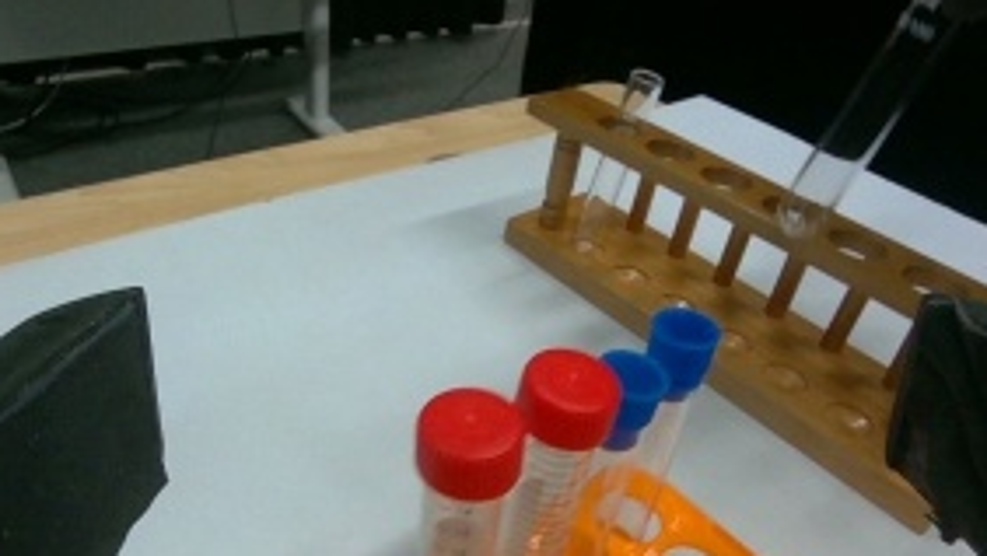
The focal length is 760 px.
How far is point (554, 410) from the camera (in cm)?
15.0
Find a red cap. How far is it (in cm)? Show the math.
Location: (470, 428)
Opposite edges: (470, 389), (470, 498)
Size in the image = 498 - 389 = 109 px
Real size ≈ 2.1 cm
Depth = focal length × real size / size in the image = 760 × 2.1 / 109 = 14.6 cm
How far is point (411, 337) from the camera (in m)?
0.35
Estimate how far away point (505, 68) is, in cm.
246.2
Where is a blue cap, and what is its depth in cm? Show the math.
Location: (684, 333)
Opposite edges: (648, 340), (707, 362)
Size in the image = √((707 - 648)² + (362 - 340)²) = 63 px
Real size ≈ 1.5 cm
Depth = focal length × real size / size in the image = 760 × 1.5 / 63 = 18.1 cm
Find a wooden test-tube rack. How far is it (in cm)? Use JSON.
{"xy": [792, 372], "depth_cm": 33.4}
